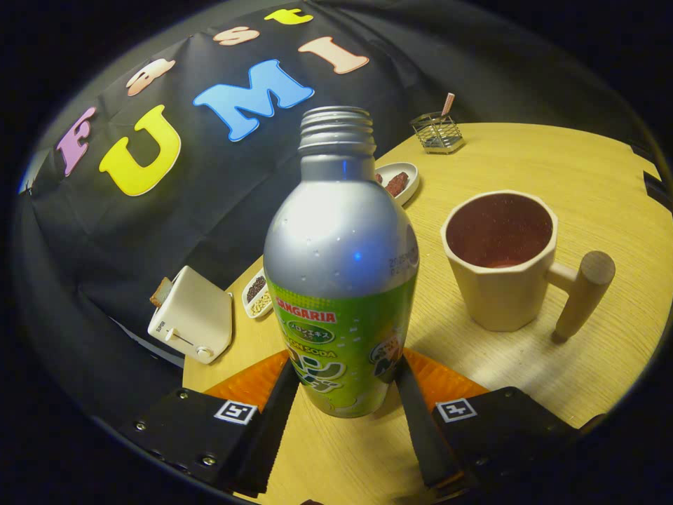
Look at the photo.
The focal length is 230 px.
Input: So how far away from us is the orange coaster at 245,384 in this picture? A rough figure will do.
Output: About 9 centimeters.
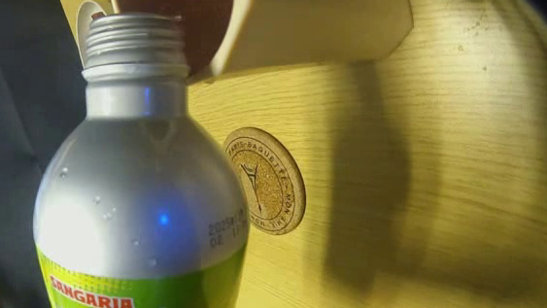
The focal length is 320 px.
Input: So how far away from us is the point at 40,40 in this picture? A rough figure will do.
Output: About 56 centimeters.
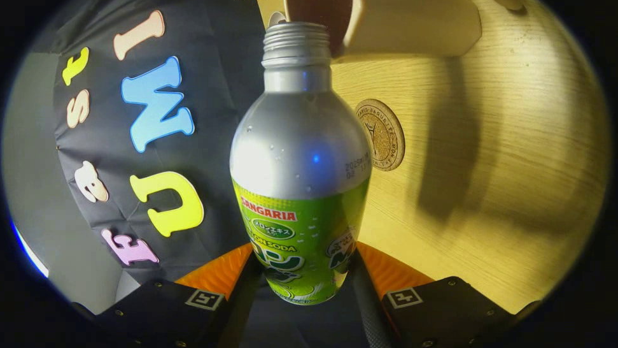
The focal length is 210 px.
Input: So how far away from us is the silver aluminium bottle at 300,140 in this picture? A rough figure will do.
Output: About 7 centimeters.
